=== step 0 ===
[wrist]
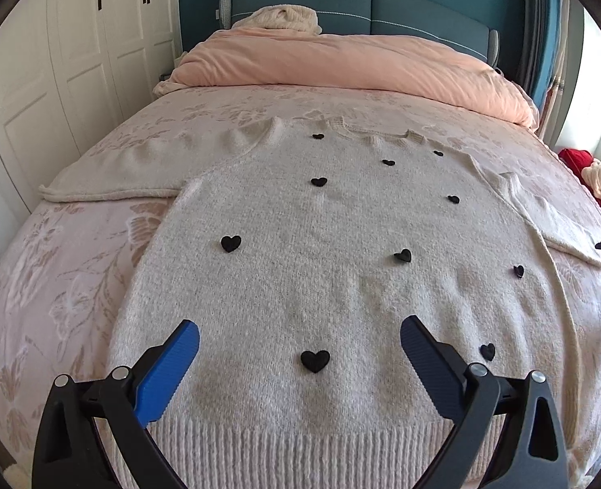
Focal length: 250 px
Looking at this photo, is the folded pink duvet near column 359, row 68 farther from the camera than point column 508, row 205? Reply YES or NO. YES
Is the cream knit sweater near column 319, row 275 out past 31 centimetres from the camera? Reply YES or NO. NO
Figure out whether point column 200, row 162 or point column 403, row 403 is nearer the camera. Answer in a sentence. Between point column 200, row 162 and point column 403, row 403, the nearer to the camera turns out to be point column 403, row 403.
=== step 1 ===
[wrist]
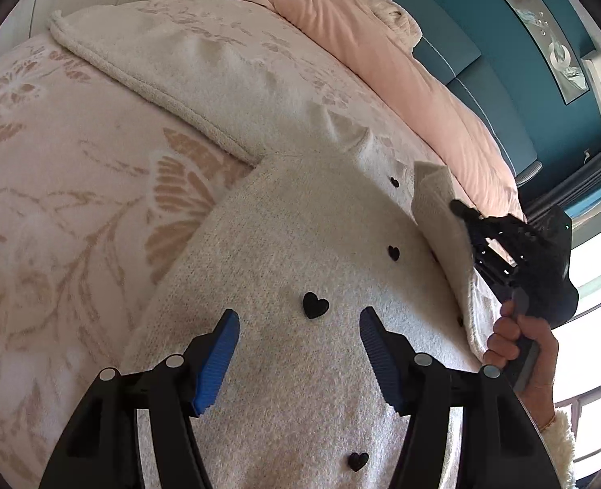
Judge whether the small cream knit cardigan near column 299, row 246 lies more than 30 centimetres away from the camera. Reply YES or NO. NO
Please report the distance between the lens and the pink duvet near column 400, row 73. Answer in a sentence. The pink duvet near column 400, row 73 lies at roughly 54 centimetres from the camera.
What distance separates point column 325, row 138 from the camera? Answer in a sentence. Measured from the camera, point column 325, row 138 is 29 centimetres away.
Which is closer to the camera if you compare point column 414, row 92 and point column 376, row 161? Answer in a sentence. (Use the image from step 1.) In the comparison between point column 414, row 92 and point column 376, row 161, the closer to the camera is point column 376, row 161.
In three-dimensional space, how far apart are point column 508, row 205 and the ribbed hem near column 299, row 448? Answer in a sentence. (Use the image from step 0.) A straight line from point column 508, row 205 to the ribbed hem near column 299, row 448 would be 45 centimetres long.
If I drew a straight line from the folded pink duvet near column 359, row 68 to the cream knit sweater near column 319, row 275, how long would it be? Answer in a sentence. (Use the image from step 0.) The cream knit sweater near column 319, row 275 lies at a distance from the folded pink duvet near column 359, row 68 of about 74 centimetres.
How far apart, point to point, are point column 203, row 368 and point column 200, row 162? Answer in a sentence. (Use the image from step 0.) The actual distance between point column 203, row 368 and point column 200, row 162 is close to 29 centimetres.
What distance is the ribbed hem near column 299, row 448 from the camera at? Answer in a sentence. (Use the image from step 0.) The range from the camera to the ribbed hem near column 299, row 448 is 12 centimetres.
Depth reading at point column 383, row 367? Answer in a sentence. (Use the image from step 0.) From the lens, point column 383, row 367 is about 16 centimetres away.
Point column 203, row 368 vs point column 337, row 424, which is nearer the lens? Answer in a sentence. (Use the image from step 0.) Of point column 203, row 368 and point column 337, row 424, the camera is closer to point column 337, row 424.
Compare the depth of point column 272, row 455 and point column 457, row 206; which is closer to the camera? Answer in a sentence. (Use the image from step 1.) Point column 272, row 455 and point column 457, row 206 differ in depth, and the closer of them is point column 272, row 455.
